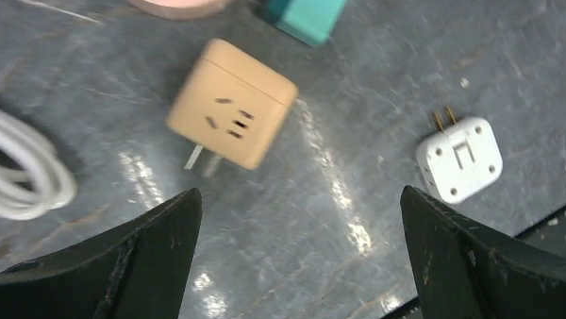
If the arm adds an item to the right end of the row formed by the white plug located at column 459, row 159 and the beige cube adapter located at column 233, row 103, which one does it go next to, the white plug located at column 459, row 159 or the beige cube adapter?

the white plug

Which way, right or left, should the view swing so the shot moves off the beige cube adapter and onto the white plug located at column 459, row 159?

right

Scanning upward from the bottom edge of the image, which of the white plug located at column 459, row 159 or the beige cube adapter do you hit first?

the white plug

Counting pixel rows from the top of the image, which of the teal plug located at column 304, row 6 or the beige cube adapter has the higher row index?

the beige cube adapter

